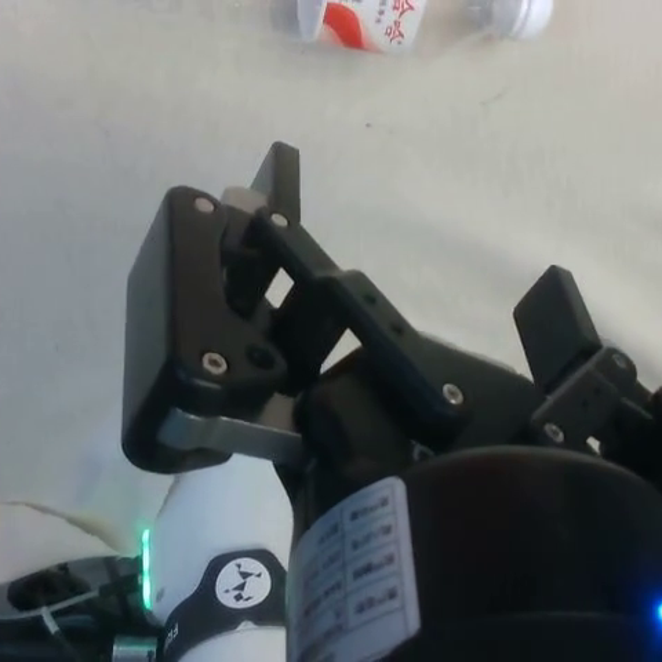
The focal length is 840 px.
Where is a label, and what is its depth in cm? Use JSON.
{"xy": [382, 26], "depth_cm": 39.6}
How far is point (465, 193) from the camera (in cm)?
53.4
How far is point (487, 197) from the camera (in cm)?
53.8
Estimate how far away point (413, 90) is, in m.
0.484
